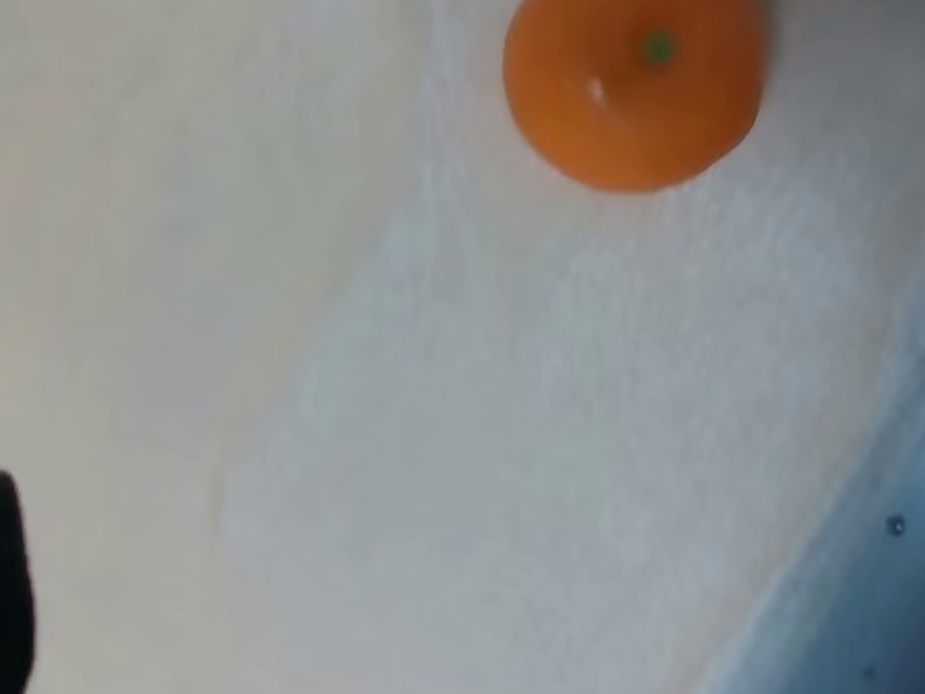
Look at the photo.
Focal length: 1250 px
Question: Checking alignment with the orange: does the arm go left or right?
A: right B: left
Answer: A

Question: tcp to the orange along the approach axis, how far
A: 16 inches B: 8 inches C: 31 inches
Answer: B

